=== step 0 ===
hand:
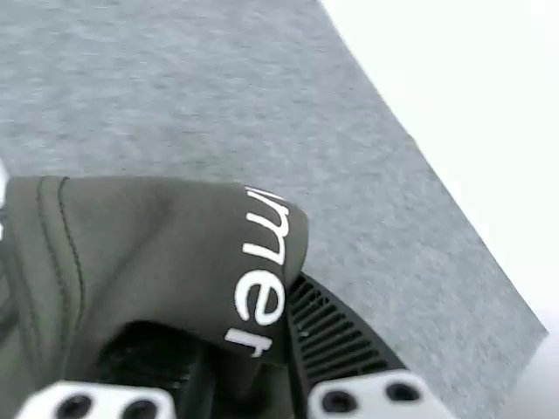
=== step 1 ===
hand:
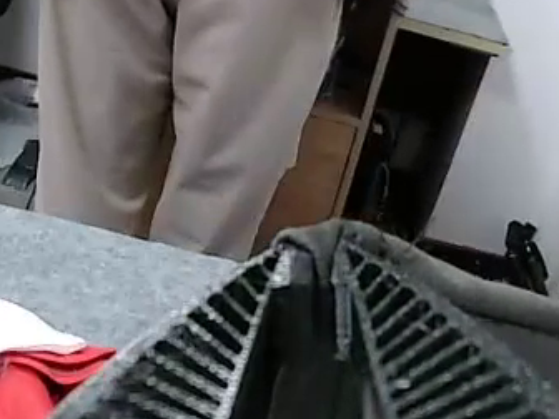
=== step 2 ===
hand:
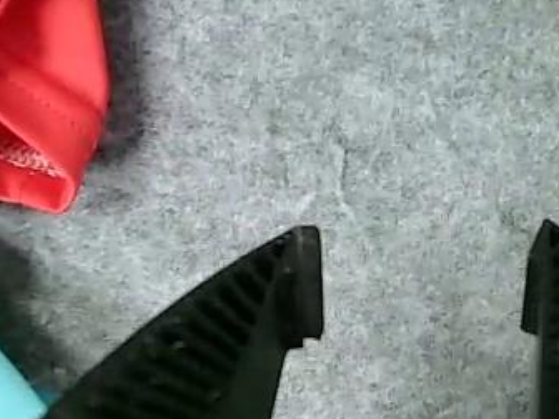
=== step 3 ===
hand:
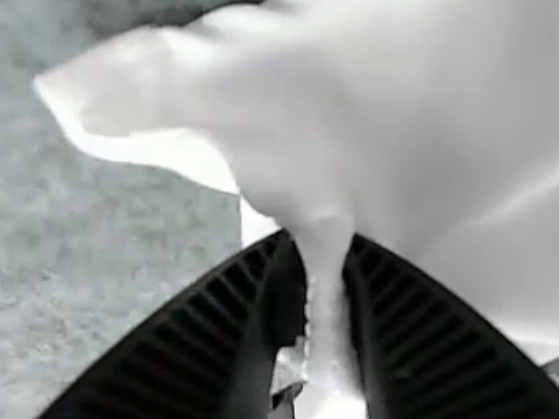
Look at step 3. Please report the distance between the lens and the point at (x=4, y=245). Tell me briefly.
7.1 inches, roughly.
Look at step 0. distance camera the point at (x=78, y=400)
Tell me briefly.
Estimated at 2.9 inches.
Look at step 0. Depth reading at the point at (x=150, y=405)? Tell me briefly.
I'd estimate 2.8 inches.
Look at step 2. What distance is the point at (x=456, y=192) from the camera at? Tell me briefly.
I'd estimate 8.4 inches.
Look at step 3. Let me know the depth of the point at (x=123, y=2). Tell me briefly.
Estimated at 4.9 inches.
